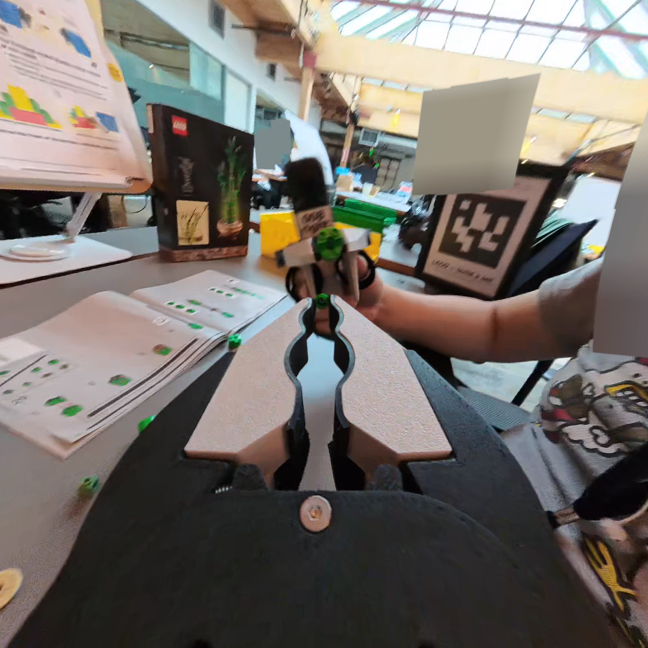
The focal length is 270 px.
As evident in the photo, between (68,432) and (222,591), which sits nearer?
(222,591)

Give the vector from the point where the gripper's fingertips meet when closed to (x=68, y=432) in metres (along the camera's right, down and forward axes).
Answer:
(-0.199, 0.099, 0.059)

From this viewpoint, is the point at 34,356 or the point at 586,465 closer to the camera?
the point at 586,465

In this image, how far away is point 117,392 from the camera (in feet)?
0.83

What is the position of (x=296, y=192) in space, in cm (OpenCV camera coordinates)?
(-2.9, -14.0, 28.9)

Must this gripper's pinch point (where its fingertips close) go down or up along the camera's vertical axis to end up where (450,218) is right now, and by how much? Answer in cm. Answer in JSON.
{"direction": "up", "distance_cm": 25.5}

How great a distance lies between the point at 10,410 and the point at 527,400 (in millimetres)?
1998

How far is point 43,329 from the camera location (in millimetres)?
304

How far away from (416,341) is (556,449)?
0.19 m

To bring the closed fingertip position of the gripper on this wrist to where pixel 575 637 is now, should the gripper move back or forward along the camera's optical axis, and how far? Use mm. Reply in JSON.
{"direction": "back", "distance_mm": 113}

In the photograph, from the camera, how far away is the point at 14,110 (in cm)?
34.2

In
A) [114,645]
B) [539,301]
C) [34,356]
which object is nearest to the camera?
[114,645]

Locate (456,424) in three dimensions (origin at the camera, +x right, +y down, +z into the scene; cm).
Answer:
(3.4, 2.6, 7.0)

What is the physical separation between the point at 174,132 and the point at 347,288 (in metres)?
0.45

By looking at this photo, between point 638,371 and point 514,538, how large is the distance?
29.8cm

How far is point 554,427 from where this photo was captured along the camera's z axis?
0.27m

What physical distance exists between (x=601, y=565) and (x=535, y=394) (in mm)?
1749

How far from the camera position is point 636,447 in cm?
20.7

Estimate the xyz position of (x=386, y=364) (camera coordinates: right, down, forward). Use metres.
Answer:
(0.021, 0.013, 0.090)

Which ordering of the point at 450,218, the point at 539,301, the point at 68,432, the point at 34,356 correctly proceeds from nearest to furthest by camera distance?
the point at 68,432, the point at 34,356, the point at 539,301, the point at 450,218

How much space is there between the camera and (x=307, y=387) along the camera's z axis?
0.32m

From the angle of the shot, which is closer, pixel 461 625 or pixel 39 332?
pixel 461 625

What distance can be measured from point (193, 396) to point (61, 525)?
0.18 meters

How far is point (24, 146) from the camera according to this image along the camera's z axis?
348 mm

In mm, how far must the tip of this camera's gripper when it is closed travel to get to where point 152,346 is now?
254

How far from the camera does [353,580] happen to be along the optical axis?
42 mm

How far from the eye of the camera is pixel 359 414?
0.07 meters
